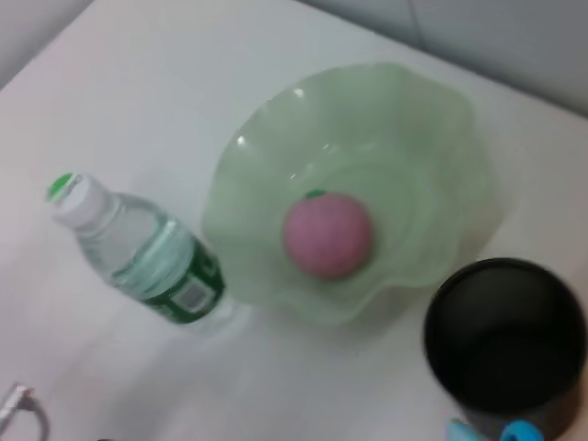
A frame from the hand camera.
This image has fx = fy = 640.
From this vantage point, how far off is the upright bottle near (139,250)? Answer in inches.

Maybe 16.1 in.

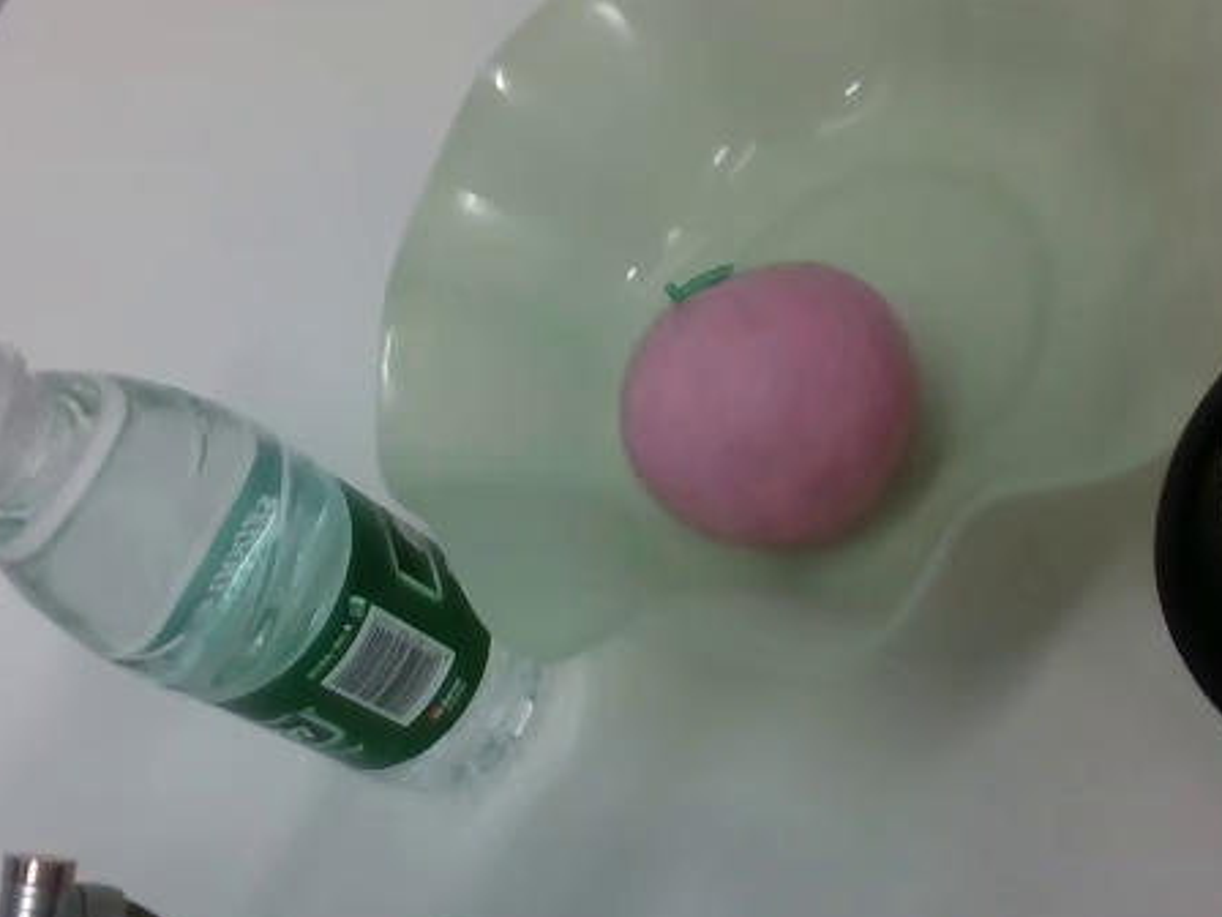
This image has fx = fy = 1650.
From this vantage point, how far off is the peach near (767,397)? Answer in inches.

Maybe 13.6 in.

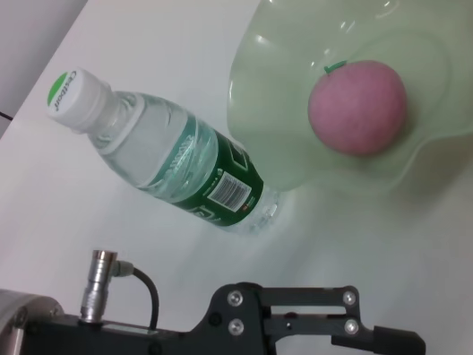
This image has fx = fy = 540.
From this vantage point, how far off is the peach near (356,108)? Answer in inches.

Maybe 13.4 in.

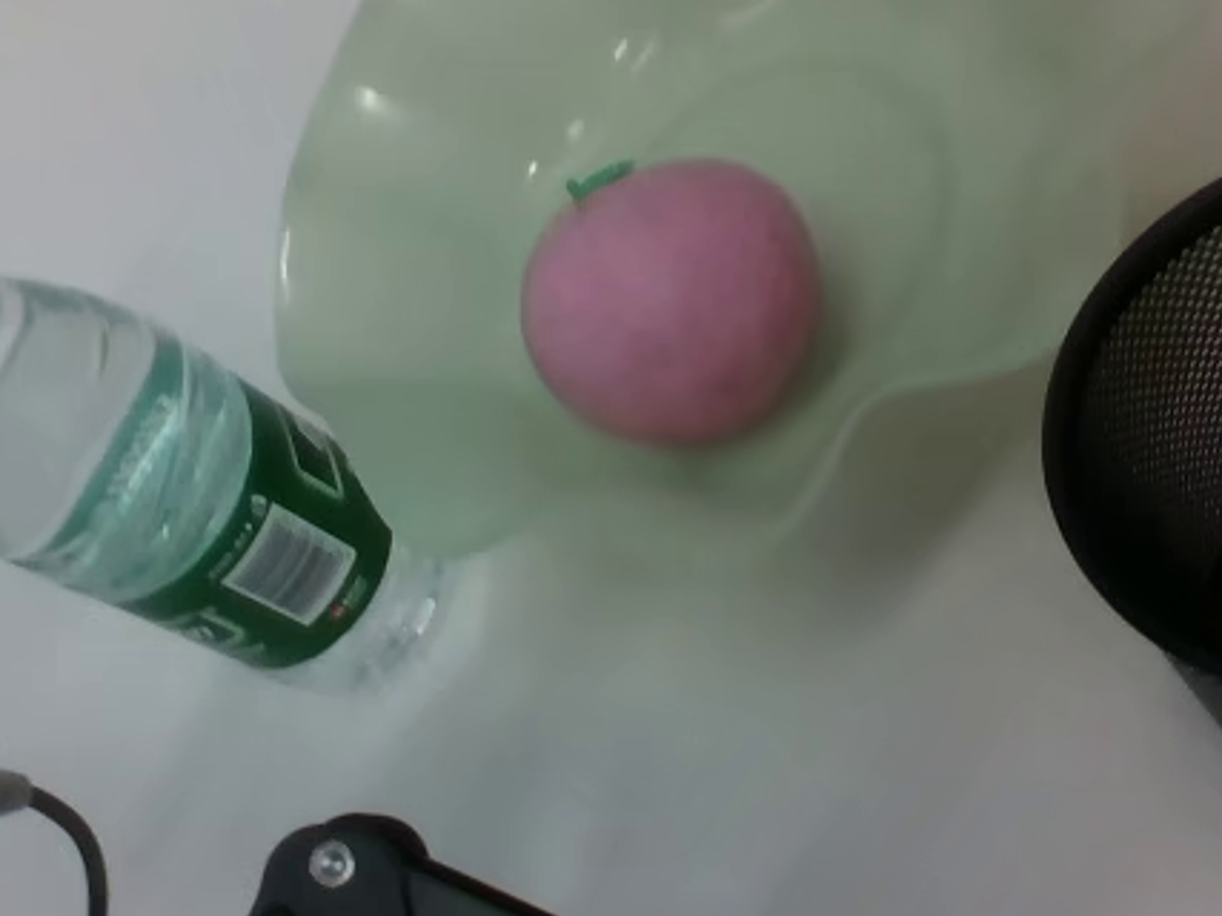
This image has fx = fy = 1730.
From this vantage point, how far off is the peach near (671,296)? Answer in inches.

Maybe 14.2 in.

